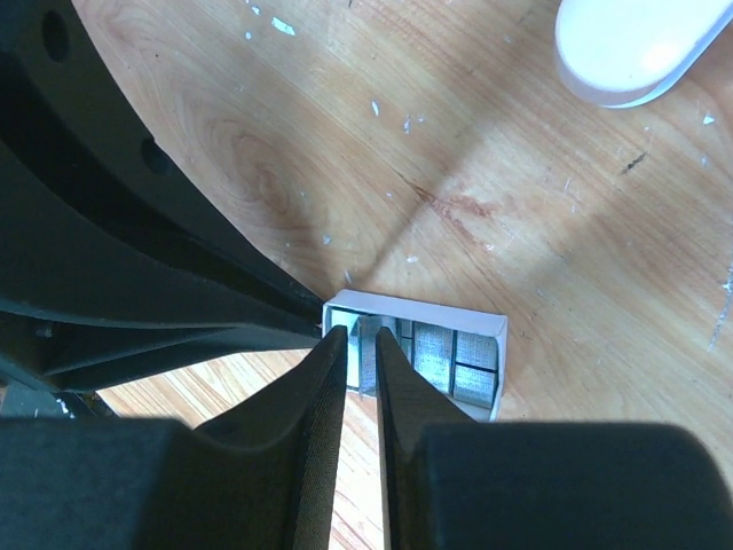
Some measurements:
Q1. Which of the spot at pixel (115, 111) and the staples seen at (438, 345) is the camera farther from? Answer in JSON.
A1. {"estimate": "staples seen at (438, 345)"}

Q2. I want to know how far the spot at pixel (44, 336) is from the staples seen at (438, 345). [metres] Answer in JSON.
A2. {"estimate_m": 0.102}

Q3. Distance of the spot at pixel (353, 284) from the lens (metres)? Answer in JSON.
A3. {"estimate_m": 0.165}

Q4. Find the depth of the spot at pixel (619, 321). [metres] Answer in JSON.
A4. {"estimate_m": 0.129}

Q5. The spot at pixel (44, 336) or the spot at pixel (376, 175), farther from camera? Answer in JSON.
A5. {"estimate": "spot at pixel (376, 175)"}

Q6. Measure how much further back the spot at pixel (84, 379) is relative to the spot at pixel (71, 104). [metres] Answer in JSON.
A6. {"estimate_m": 0.050}

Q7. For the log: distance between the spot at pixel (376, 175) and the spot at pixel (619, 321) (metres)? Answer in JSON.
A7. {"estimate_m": 0.079}

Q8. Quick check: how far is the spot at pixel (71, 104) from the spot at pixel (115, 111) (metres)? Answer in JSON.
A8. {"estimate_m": 0.013}

